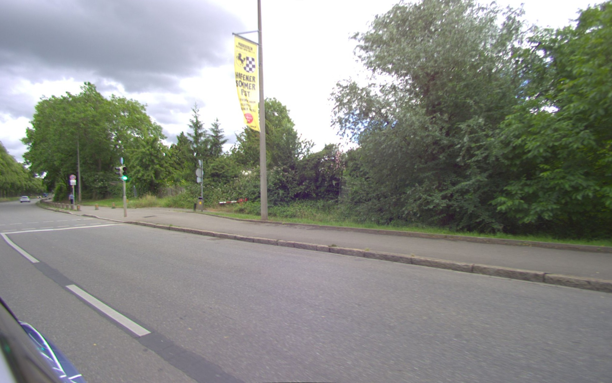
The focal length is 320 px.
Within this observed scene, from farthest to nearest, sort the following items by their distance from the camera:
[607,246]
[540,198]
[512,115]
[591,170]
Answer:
1. [512,115]
2. [540,198]
3. [591,170]
4. [607,246]

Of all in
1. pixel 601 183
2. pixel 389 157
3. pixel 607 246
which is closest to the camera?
pixel 607 246

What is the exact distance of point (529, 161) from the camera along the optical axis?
9.16m

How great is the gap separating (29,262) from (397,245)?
9034 mm

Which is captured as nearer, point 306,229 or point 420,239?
point 420,239

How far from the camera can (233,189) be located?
2770 centimetres

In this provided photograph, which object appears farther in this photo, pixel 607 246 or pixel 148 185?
pixel 148 185

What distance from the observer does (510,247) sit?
7103 millimetres

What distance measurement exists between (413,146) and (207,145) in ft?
81.1

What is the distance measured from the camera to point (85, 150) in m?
46.0

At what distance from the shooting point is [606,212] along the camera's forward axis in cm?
845

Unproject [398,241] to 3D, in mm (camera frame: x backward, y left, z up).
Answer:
(-8376, -2551, -1314)

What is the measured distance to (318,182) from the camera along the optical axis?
25536 mm

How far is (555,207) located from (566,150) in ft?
4.34

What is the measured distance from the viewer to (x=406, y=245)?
25.7 ft

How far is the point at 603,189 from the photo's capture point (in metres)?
6.97

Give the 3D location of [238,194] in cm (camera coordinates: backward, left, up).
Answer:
(-2770, 543, -38)

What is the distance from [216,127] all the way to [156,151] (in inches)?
435

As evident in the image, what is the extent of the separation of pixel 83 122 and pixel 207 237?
39.8 metres

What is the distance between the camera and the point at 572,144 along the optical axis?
7.27m

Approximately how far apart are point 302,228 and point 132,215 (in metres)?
16.9

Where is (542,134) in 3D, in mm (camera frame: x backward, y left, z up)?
(-8625, -6533, 1483)

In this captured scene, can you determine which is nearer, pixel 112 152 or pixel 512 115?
pixel 512 115
